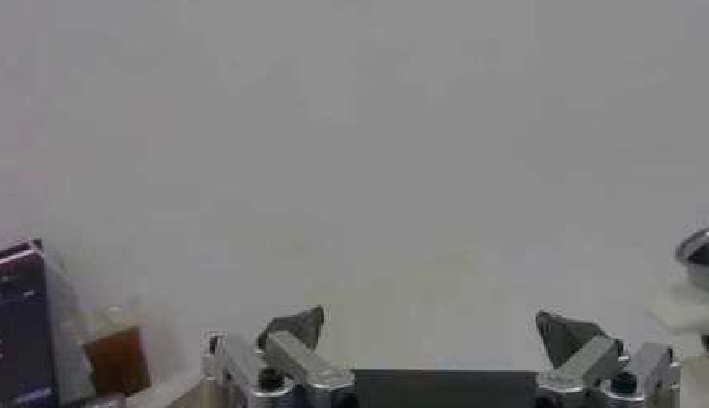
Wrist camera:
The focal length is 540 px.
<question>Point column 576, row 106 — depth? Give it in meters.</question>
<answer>0.708 metres</answer>
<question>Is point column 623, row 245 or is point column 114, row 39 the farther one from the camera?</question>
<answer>point column 114, row 39</answer>
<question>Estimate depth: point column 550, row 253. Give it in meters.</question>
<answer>0.724 metres</answer>
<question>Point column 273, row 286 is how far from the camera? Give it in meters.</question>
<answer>0.825 metres</answer>
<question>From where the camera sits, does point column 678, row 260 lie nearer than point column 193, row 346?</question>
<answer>yes</answer>
